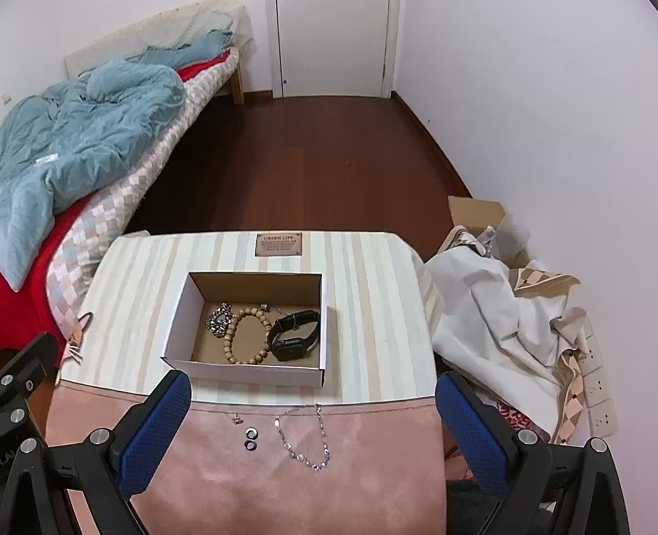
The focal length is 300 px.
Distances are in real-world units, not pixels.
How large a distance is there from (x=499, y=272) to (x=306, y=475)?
0.654m

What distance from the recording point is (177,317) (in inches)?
12.44

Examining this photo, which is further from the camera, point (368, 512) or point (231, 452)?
point (231, 452)

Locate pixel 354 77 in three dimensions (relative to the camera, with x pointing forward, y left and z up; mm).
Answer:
(1978, -219, 1496)

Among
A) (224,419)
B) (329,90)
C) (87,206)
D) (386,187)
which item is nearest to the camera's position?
(224,419)

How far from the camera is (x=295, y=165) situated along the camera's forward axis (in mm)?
1410

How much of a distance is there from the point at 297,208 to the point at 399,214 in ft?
1.397

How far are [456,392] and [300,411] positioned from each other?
0.889 feet

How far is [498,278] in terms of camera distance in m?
0.665

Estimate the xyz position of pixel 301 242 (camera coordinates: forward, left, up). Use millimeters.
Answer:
(478, 44, 40)

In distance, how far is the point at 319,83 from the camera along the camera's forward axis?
6.597ft

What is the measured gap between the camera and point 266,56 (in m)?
1.770

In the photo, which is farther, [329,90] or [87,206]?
[329,90]

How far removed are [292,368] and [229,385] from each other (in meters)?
0.110

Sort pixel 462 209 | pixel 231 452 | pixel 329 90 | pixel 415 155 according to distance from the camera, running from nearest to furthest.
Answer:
pixel 231 452, pixel 462 209, pixel 415 155, pixel 329 90

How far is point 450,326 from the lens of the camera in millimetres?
768

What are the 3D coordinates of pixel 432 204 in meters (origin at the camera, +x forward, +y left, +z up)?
(1.272, -0.473, 0.292)

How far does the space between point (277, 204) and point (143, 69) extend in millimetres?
904

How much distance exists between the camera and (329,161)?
143.7 cm

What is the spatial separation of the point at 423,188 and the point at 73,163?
4.458 feet

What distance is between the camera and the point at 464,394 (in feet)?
0.281

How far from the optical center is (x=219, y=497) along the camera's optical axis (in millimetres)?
241

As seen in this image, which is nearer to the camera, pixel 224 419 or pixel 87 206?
pixel 224 419
